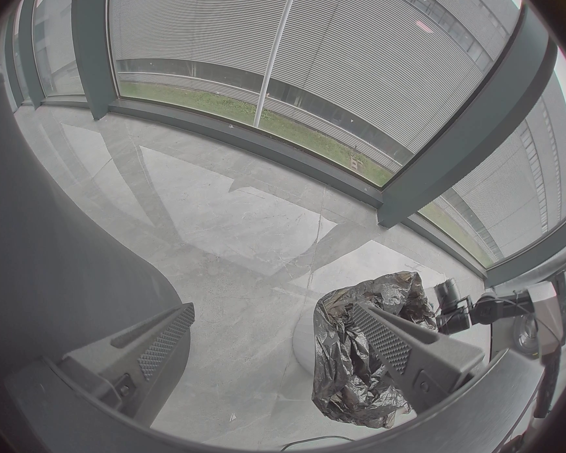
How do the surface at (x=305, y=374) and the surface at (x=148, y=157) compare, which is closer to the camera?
surface at (x=305, y=374)

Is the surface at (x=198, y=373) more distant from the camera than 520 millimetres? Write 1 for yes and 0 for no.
0

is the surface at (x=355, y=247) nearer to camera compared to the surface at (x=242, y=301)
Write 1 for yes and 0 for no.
0

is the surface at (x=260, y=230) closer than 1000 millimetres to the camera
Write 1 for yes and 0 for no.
1

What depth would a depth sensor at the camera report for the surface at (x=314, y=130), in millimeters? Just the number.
564

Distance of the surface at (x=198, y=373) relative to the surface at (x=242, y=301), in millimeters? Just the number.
198

